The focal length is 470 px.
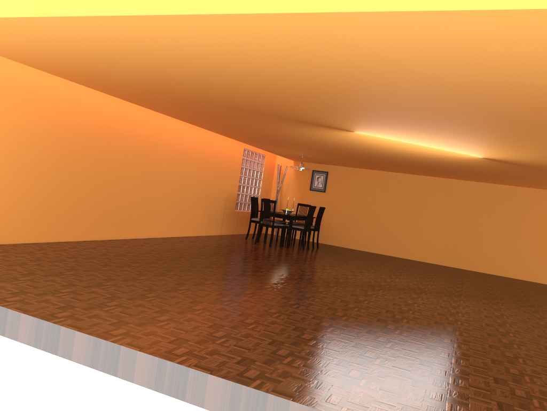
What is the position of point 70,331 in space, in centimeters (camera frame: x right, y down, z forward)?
(-111, 69, 259)

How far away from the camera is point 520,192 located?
890 centimetres

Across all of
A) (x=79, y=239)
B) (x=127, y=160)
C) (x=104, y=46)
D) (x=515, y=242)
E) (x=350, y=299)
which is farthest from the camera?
(x=515, y=242)

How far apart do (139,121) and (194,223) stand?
2216 millimetres

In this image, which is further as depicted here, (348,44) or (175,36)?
(175,36)

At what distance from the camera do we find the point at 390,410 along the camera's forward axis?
214 cm

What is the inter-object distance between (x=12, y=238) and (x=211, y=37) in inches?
136

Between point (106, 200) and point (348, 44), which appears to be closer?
point (348, 44)

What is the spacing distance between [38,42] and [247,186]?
6464 millimetres

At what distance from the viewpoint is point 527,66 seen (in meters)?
2.40

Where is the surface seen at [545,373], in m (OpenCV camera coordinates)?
(1.76, 1.09, 3.07)

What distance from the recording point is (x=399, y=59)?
8.48 ft

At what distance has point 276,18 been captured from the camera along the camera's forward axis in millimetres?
2256

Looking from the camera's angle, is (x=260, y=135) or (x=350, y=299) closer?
(x=350, y=299)

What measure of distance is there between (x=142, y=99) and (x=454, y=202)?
21.6ft

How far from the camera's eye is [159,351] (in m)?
2.45

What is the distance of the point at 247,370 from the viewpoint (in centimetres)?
237

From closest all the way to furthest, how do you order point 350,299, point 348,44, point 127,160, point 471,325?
point 348,44
point 471,325
point 350,299
point 127,160

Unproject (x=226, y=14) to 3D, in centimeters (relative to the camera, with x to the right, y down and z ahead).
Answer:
(-23, -92, 229)

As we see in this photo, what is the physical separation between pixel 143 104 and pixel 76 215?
153 centimetres

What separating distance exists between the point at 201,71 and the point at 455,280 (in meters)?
5.43

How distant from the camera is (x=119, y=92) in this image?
4.99 m

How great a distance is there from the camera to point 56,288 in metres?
3.38
